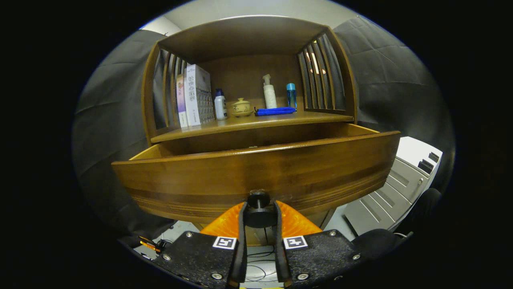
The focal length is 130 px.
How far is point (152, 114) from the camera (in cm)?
24.4
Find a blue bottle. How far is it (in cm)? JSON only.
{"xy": [291, 95], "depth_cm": 46.6}
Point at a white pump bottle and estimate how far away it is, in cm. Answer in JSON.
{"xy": [269, 92], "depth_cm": 47.0}
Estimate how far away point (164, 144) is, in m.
0.279
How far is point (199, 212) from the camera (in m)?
0.153
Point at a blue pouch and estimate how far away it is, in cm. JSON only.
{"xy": [275, 110], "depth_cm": 42.5}
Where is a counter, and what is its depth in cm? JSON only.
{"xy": [248, 122], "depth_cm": 27.3}
